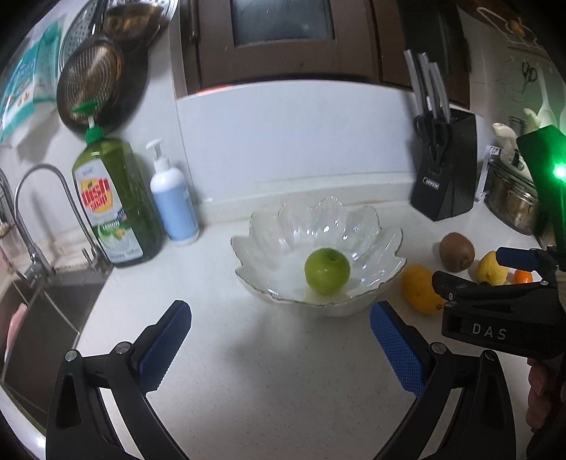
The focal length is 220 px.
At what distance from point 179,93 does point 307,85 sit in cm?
22.5

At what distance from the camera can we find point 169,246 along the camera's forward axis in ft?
1.193

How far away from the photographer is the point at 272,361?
18.7cm

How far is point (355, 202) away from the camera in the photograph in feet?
1.395

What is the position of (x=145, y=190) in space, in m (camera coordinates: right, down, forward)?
(-0.234, -0.086, 0.319)

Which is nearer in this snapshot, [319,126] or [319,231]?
[319,231]

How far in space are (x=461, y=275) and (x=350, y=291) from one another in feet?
0.618

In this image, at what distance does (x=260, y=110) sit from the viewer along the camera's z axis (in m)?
0.318

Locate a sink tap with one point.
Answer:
[39,263]

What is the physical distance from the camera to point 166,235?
0.394 meters

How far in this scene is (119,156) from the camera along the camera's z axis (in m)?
0.240

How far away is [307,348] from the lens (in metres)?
0.196

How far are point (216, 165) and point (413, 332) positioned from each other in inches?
14.93

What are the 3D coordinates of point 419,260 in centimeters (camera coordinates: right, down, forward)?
(20.8, 3.0, 27.7)

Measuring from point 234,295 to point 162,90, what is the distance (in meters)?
0.354

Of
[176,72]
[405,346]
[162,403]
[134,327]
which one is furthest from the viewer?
[176,72]

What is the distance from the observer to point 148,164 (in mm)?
334

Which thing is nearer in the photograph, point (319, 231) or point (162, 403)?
point (162, 403)
